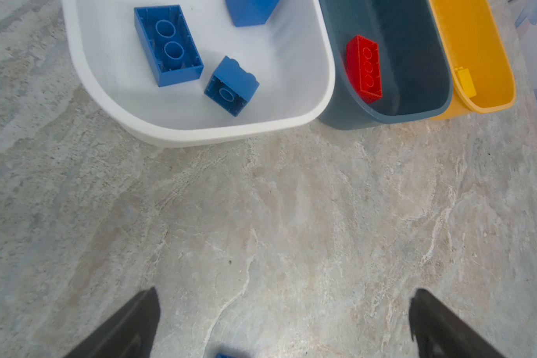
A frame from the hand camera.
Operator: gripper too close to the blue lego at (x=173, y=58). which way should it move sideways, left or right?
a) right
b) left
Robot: a
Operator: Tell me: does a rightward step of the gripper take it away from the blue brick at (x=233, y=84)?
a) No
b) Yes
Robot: b
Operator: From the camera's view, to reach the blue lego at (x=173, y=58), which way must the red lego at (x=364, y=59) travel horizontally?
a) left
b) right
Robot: a
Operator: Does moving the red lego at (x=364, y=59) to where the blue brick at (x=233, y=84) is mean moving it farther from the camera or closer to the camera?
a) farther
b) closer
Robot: b
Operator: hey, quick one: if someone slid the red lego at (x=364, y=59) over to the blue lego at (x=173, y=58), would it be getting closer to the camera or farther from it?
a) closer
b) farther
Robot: a
